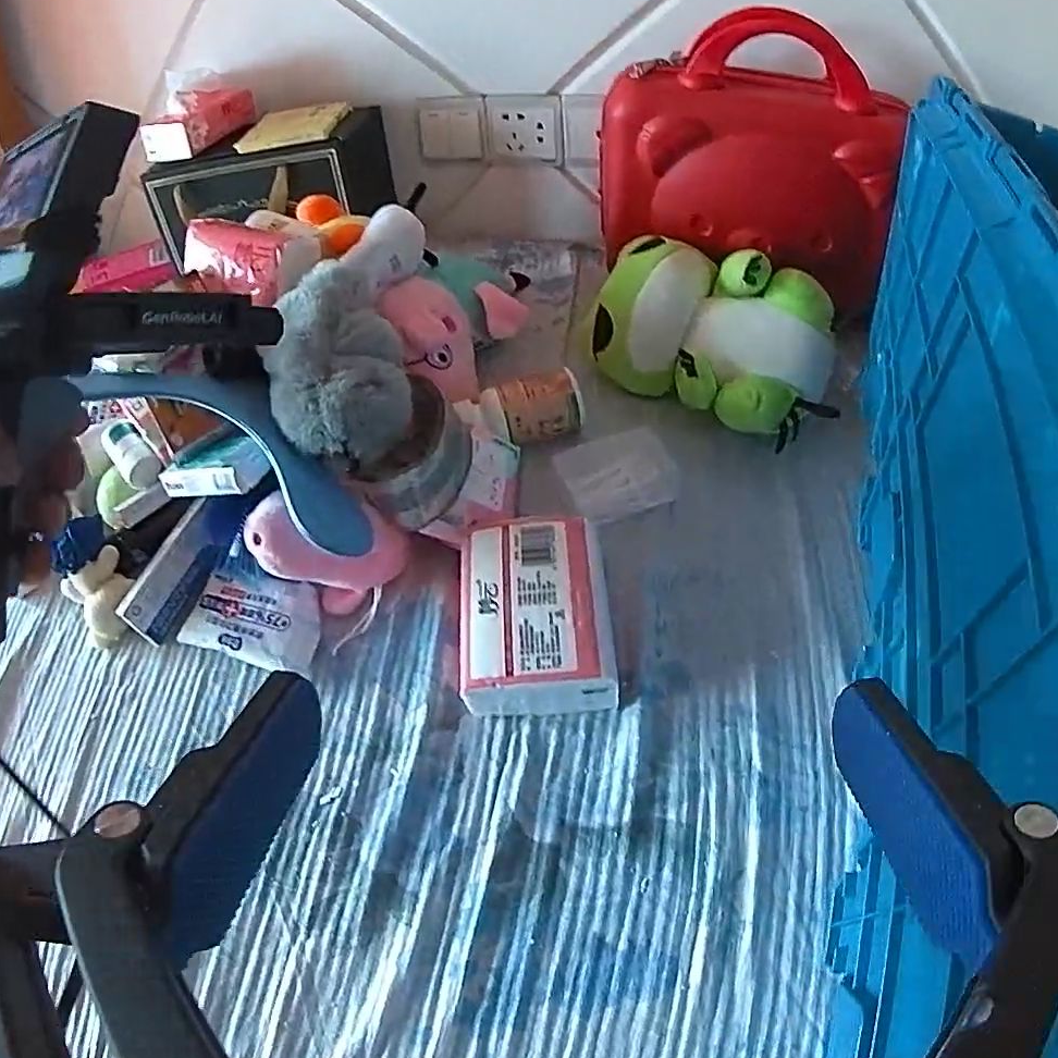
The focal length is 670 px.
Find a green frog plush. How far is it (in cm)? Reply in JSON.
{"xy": [704, 346], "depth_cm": 51.4}
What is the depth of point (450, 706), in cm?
40.7
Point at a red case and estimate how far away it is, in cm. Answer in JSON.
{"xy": [748, 161], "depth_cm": 49.3}
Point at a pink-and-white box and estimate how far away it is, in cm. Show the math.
Pixel: (536, 613)
Edges: (536, 517), (541, 714)
Span in the image = sqrt((541 - 536)**2 + (714 - 517)**2) = 197 px
Physical span ~ 12.4 cm
Distance from the camera = focal length * physical span / span in the image = 670 * 12.4 / 197 = 42.2 cm
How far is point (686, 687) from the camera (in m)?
0.411
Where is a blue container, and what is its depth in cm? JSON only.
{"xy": [1042, 520], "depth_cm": 15.8}
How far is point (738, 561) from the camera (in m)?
0.468
